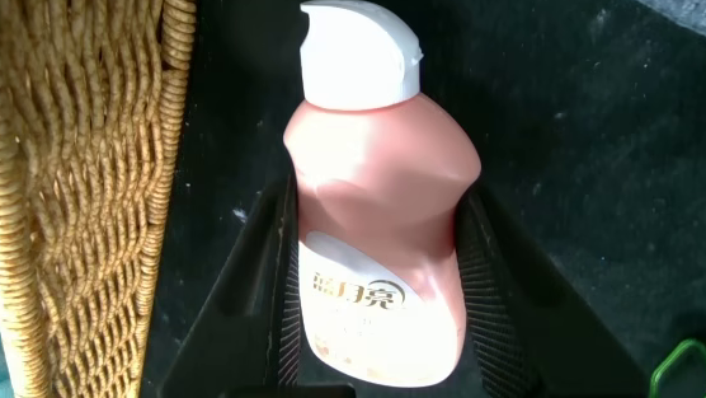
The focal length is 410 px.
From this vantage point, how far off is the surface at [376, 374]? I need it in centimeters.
12.5 cm.
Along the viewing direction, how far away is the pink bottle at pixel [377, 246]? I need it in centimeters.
It's roughly 10.7 cm from the lens.
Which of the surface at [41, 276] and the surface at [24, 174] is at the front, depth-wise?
It looks like the surface at [24, 174] is nearer.
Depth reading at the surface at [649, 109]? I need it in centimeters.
Its depth is about 10.1 cm.
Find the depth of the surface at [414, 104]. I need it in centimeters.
It's 9.9 cm away.
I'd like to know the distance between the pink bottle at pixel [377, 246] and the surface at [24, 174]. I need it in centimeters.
I'd say 8.1 cm.
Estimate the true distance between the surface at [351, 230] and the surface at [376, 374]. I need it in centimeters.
That's roughly 5.0 cm.
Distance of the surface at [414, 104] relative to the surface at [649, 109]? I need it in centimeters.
5.7 cm
